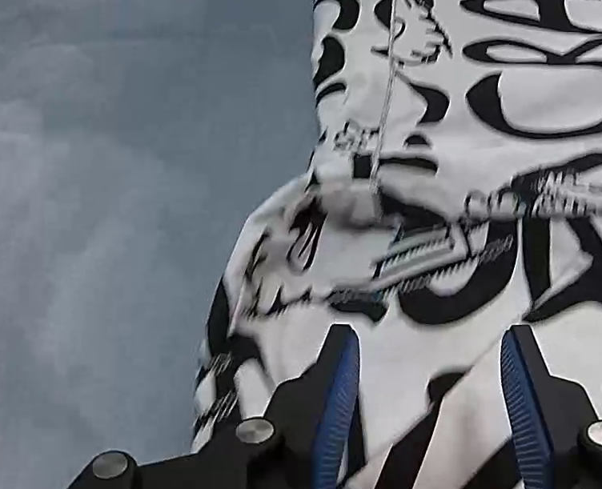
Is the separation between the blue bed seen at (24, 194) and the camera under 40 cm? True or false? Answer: true
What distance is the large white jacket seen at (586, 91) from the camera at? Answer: roughly 25.0 cm
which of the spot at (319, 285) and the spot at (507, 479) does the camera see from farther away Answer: the spot at (319, 285)
